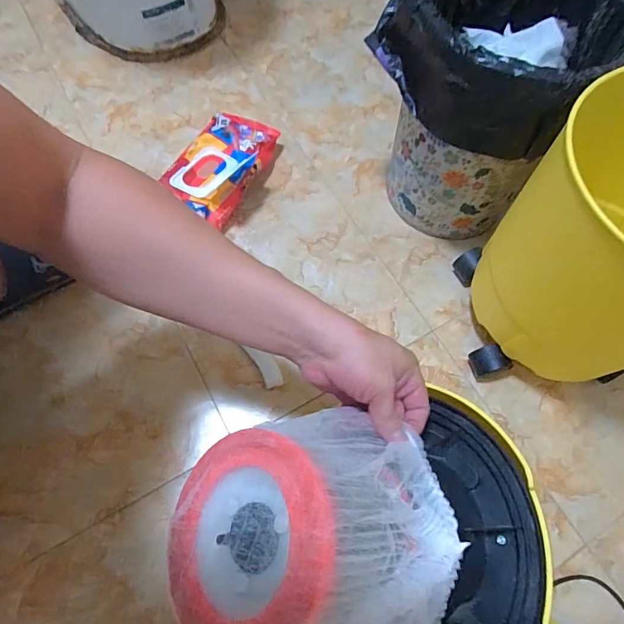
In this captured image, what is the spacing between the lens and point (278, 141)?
0.718 meters

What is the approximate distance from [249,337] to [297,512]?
0.152m

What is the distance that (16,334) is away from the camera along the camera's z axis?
575 mm

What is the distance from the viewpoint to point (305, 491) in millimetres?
235

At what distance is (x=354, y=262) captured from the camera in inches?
24.96

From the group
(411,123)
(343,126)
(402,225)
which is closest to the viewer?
(411,123)

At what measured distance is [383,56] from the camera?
0.495 metres

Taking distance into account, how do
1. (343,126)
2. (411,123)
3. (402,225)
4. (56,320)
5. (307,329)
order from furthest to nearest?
(343,126) > (402,225) > (56,320) > (411,123) > (307,329)

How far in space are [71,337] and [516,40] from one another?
0.647 meters

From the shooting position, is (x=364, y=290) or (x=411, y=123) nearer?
(x=411, y=123)

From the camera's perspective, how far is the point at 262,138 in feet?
2.168

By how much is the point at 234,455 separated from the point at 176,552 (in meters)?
0.066

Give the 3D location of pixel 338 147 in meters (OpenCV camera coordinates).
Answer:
(0.045, -0.274, 0.719)

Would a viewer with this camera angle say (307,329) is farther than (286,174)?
No

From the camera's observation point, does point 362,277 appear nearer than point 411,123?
No

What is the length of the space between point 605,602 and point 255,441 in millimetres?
466

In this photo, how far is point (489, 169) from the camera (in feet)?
1.638

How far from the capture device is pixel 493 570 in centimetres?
33.9

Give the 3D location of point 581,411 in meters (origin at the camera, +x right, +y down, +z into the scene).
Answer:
(0.346, 0.127, 0.550)

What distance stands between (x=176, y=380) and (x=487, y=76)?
485mm

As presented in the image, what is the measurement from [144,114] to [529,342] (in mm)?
679

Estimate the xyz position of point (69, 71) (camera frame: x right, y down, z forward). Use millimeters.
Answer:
(-414, -412, 747)

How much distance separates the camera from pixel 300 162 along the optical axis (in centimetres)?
70.6
